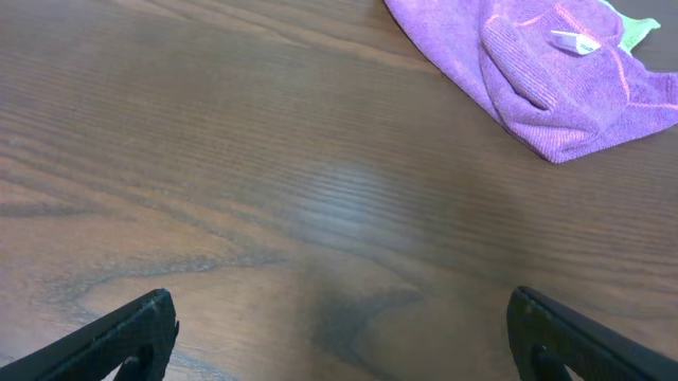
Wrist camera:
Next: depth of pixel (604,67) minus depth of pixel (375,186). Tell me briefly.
3.5 cm.
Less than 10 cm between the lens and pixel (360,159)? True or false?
false
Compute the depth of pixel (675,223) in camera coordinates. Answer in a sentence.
I'd say 23.1 cm.
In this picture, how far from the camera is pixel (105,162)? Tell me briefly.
21.3 cm or so.
